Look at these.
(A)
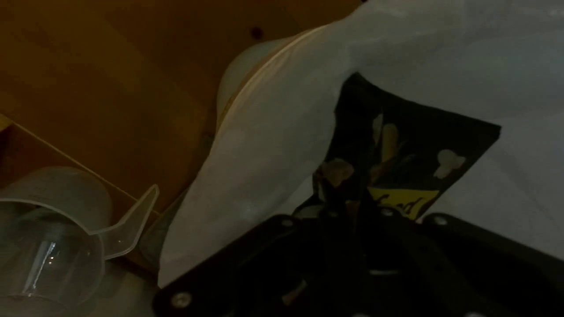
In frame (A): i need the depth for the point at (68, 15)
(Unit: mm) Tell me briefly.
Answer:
337 millimeters or so.
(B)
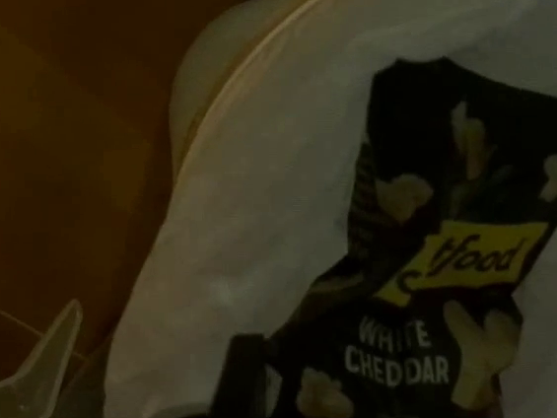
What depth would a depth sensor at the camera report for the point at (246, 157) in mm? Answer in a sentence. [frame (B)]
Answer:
It's roughly 174 millimeters from the lens.
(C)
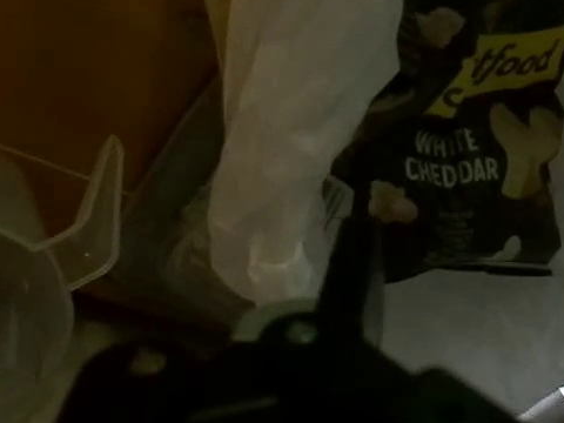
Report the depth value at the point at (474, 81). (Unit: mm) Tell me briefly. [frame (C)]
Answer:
Roughly 335 millimeters from the viewpoint.
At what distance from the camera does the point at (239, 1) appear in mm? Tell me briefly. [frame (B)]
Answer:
Close to 462 millimeters.
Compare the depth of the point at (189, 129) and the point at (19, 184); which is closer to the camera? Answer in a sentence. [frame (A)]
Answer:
The point at (19, 184) is closest.
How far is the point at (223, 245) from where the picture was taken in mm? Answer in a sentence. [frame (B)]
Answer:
It's roughly 179 millimeters from the lens.
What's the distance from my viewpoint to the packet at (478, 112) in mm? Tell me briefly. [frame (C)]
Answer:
344 millimeters, roughly.
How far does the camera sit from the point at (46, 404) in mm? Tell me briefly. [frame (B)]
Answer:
Maybe 401 millimeters.
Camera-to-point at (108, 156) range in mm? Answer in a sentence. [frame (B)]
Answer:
I'd say 471 millimeters.
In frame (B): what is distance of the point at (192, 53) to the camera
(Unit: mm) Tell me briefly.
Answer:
441 millimeters or so.
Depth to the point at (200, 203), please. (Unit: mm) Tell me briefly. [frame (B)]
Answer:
177 millimeters.
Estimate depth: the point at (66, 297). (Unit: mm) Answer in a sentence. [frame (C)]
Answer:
The depth is 503 millimeters.
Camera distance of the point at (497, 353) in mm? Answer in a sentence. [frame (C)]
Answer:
The camera is 363 millimeters from the point at (497, 353).
